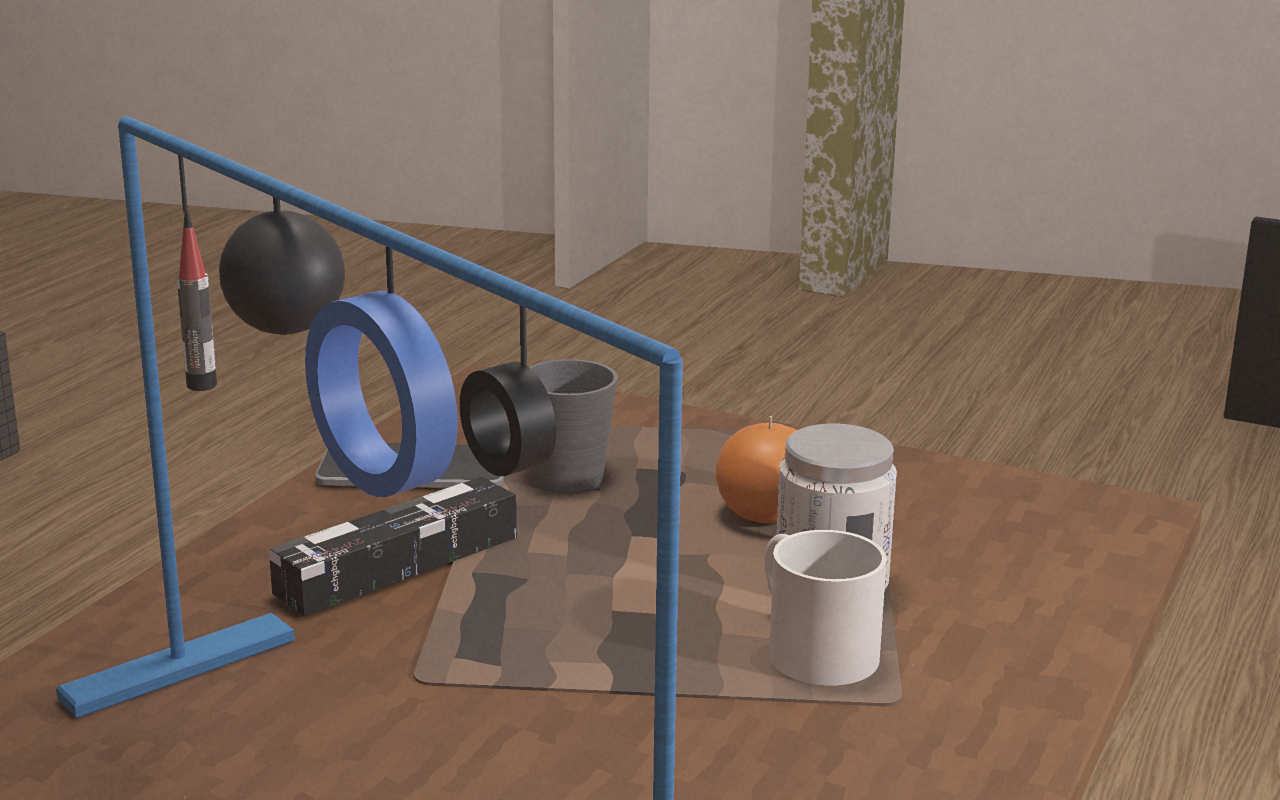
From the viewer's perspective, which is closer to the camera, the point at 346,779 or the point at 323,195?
the point at 346,779

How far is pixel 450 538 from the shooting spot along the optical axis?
137.5cm

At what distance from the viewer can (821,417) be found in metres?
3.487

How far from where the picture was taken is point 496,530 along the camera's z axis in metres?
1.405

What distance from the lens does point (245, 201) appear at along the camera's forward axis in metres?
4.726

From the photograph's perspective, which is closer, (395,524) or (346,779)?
(346,779)

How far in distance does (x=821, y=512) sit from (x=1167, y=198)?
123.47 inches

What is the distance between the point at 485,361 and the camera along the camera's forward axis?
3.743 m

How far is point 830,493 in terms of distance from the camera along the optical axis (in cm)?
128.6

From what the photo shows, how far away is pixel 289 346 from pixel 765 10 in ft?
4.471

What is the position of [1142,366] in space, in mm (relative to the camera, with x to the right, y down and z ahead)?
(1034, -69, 3756)

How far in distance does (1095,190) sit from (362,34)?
5.917 ft

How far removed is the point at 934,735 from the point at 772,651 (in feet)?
0.429

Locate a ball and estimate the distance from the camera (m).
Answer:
[281,271], 0.950 m

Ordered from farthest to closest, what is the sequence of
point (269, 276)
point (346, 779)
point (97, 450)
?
point (97, 450)
point (346, 779)
point (269, 276)

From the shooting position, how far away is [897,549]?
1416 mm

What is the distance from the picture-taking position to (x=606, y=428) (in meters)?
1.489

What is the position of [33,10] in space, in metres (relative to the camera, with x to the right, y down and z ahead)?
(-1.550, -0.995, 4.662)
